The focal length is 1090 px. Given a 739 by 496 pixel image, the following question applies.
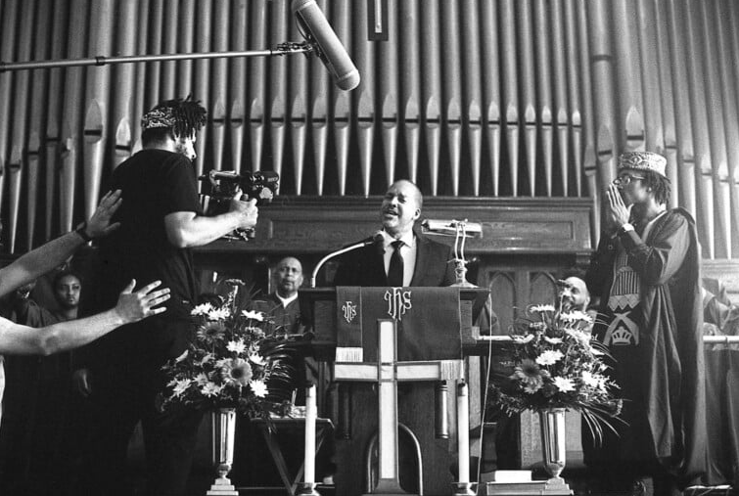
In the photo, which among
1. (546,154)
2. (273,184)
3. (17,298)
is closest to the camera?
(273,184)

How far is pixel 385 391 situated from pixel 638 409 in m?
1.45

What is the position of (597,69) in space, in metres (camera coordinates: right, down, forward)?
(1.67, -1.31, 7.98)

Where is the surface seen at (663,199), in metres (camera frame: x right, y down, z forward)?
(1.50, -0.25, 5.54)

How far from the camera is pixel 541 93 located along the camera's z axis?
7957 mm

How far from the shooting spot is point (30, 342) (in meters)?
3.84

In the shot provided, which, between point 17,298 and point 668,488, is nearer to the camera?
point 668,488

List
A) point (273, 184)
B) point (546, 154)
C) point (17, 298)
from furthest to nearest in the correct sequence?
point (546, 154)
point (17, 298)
point (273, 184)

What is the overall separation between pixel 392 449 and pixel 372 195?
3826mm

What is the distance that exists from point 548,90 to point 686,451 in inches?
143

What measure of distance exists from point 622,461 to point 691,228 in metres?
1.20

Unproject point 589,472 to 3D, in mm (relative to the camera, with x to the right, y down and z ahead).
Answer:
(1073, 1092, 5289)

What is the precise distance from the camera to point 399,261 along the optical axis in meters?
5.40

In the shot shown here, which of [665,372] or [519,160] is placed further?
[519,160]

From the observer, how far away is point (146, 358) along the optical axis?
13.9 ft

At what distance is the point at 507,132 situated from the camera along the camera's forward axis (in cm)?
785

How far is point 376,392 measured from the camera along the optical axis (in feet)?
14.0

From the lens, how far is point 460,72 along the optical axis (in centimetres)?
804

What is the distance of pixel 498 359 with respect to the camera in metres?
6.09

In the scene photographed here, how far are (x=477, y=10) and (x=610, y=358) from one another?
3748 mm

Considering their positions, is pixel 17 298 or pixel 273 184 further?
pixel 17 298

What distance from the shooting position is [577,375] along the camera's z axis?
4360 mm

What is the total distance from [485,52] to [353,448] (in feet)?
14.9
